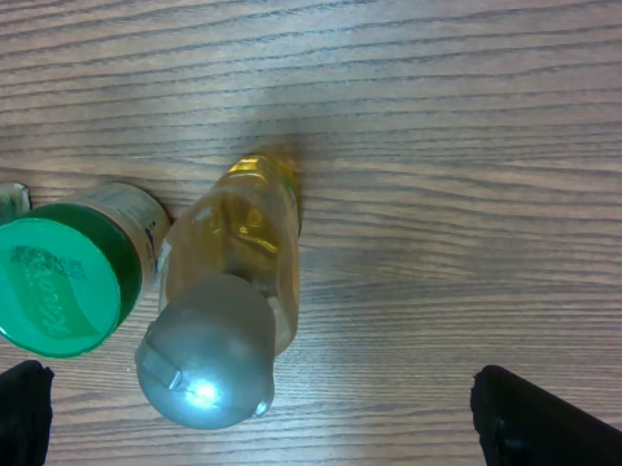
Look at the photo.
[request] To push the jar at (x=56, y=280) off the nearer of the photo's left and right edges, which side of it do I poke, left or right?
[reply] right
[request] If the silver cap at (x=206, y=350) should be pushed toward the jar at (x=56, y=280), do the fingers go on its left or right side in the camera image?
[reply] right
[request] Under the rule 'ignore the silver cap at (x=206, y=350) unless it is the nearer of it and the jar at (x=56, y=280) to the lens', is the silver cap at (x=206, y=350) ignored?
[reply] no
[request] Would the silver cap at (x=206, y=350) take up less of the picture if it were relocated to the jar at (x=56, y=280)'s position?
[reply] yes
